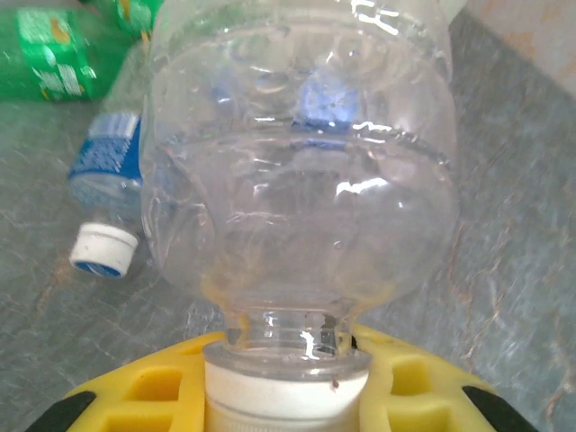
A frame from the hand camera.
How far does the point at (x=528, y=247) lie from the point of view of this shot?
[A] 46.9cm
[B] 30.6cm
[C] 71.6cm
[B] 30.6cm
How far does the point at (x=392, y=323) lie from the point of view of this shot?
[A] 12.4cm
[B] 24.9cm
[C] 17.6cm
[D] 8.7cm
[B] 24.9cm
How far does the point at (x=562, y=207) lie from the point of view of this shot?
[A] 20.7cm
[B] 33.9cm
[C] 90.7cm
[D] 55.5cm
[B] 33.9cm
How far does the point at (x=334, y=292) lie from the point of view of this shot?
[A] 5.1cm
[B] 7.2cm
[B] 7.2cm
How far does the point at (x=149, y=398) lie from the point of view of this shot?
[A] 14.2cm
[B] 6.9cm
[B] 6.9cm
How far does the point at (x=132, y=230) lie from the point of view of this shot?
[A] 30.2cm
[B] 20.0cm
[B] 20.0cm
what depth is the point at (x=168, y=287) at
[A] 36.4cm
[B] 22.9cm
[B] 22.9cm
